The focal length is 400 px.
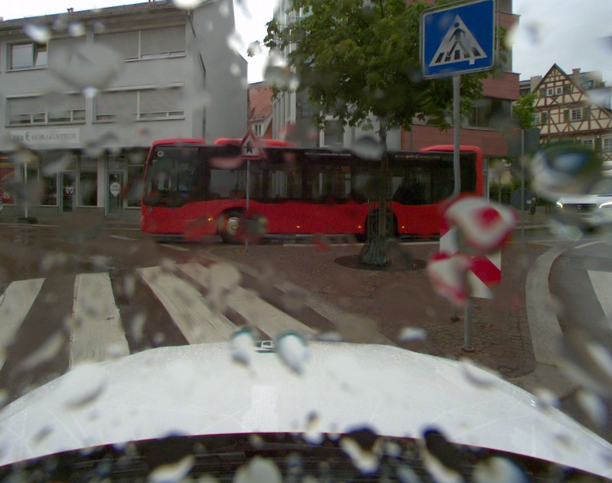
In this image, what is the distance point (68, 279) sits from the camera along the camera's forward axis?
21.9ft

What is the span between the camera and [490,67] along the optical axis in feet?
14.2

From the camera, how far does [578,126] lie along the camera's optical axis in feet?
128

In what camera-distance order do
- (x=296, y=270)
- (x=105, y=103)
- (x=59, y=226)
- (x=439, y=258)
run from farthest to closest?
(x=105, y=103), (x=59, y=226), (x=296, y=270), (x=439, y=258)

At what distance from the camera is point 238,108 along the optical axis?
2258 centimetres

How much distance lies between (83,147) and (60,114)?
7.44 feet

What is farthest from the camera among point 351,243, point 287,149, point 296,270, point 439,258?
point 351,243

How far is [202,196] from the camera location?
11.1 metres

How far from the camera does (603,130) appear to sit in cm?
3799

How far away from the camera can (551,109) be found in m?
40.2

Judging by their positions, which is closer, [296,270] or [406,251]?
[406,251]

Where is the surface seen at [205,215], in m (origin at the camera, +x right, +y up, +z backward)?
(-2.94, 0.73, -11.26)

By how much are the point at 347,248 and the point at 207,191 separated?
4.25m

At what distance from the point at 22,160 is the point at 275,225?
15957mm

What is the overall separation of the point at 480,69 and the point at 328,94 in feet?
15.8

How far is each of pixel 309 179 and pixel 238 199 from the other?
7.24 ft

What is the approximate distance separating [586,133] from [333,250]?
39469 millimetres

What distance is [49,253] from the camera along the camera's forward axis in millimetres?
9330

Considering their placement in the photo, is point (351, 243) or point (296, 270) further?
point (351, 243)

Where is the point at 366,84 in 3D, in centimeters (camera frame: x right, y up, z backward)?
(93, 243, -615)

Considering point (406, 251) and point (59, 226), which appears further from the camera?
point (59, 226)

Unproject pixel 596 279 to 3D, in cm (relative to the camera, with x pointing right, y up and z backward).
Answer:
(472, -56, -727)

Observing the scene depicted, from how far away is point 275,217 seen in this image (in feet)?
38.5
